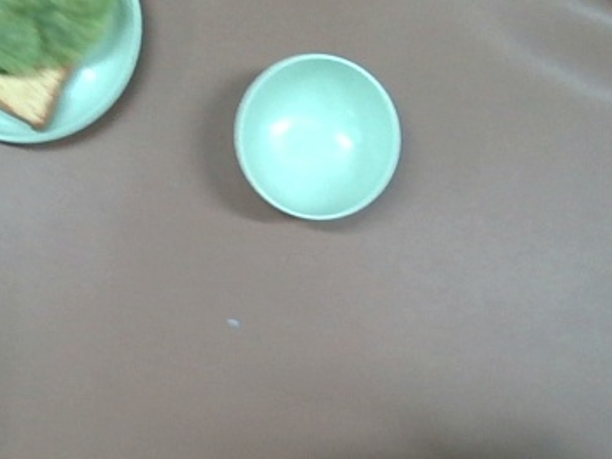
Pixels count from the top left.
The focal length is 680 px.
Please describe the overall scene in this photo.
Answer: The photo looks down on a plain brownish surface holding a pale mint-green bowl with nothing in it. In the upper left corner, a similarly coloured plate is partly visible, carrying what looks like a slice of bread and leafy greens. A small pale speck also lies on the surface.
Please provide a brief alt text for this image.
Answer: Mint-green bowl and partly visible plate of food on a brown surface
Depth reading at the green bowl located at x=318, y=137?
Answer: 61.4 cm
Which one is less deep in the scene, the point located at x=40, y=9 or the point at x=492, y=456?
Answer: The point located at x=40, y=9
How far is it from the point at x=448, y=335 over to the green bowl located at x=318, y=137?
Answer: 21.8 cm
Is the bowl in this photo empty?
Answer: Yes, the bowl is empty.
